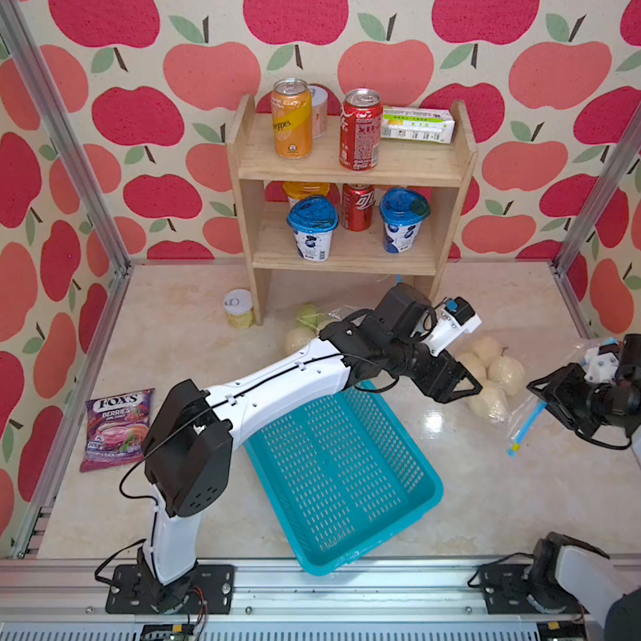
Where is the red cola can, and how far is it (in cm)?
(360, 133), 70.9 cm
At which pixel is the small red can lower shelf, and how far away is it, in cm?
(358, 200), 92.3 cm
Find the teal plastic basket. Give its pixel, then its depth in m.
(344, 478), 0.879 m
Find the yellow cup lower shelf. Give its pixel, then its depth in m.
(295, 191), 0.925 m
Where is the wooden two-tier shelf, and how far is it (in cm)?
(445, 168), 77.9 cm
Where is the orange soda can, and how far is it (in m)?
(291, 138), 0.757 m
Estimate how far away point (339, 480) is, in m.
0.873
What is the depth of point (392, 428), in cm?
83.8
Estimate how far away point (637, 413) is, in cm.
54.6
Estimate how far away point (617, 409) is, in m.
0.571
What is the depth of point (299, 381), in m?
0.549
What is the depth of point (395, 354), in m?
0.668
